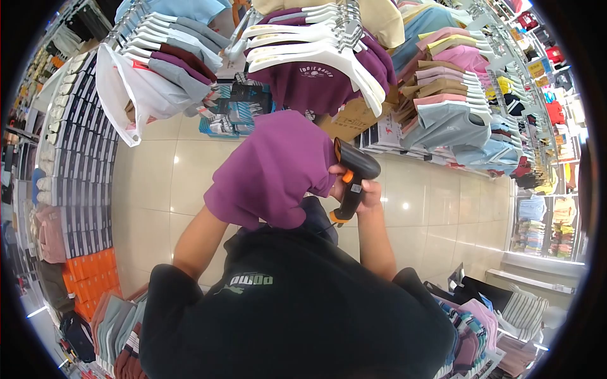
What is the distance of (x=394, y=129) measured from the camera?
1102mm

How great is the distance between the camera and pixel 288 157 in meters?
0.27

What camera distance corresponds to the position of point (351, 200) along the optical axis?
0.36 metres

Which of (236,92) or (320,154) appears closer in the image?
(320,154)

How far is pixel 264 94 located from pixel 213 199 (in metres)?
0.85

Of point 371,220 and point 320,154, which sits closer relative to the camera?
point 320,154

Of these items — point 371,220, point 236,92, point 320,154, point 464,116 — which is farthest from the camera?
point 236,92

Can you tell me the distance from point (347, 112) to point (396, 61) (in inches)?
16.08

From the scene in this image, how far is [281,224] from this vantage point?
392mm

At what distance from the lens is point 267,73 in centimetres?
49.1

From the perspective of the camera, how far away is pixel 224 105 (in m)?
1.05

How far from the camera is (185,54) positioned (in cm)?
38.5

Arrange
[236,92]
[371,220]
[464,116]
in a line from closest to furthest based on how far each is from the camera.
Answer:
1. [371,220]
2. [464,116]
3. [236,92]

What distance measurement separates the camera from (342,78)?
1.816ft

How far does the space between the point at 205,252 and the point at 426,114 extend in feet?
2.54

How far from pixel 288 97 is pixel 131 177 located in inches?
56.06

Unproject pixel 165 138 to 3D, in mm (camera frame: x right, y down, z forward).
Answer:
(-1002, -381, 1191)

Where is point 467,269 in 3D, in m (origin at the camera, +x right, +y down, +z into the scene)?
(2.069, 0.988, 1.498)

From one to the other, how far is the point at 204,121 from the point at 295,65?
75.6 centimetres

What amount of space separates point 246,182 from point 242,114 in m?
0.80

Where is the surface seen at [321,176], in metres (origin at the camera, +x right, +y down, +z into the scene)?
(0.036, -0.017, 0.290)

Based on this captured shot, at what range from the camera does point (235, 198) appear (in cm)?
31.9
